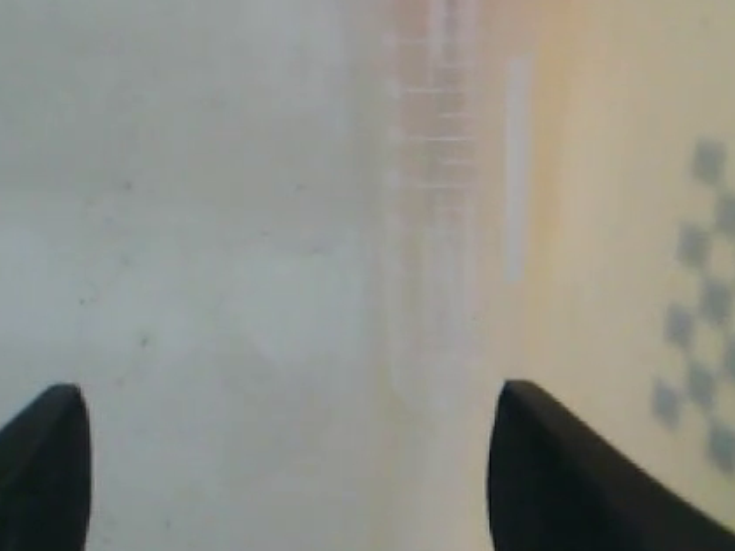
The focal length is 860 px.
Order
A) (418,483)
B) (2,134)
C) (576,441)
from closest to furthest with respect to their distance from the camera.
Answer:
(576,441) → (2,134) → (418,483)

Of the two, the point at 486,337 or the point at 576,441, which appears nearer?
the point at 576,441

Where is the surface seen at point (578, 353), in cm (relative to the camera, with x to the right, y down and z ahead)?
(4.8, 1.8, 20.7)

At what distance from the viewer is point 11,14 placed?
0.156m

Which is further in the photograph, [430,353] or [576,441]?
[430,353]

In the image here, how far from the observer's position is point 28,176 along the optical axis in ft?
0.544

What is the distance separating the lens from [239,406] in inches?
7.53

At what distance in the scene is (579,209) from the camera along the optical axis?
19.6 cm

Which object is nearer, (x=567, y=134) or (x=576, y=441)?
(x=576, y=441)

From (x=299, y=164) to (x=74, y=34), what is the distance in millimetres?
51

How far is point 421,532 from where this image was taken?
213mm

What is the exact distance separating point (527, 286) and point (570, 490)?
0.354 feet

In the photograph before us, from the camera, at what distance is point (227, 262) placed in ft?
0.593

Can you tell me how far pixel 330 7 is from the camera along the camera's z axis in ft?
0.558

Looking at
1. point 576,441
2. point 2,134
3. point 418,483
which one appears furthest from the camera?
point 418,483

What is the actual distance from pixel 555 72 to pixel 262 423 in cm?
9.9

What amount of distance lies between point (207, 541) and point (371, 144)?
97mm

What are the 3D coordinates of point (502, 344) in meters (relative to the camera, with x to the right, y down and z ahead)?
(0.031, 0.016, 0.203)

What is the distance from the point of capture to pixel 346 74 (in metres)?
0.175

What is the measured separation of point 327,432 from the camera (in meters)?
0.199

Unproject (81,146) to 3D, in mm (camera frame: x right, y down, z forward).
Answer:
(-57, -25, 166)

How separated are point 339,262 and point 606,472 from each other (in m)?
0.100

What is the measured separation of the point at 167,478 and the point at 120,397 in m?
0.022
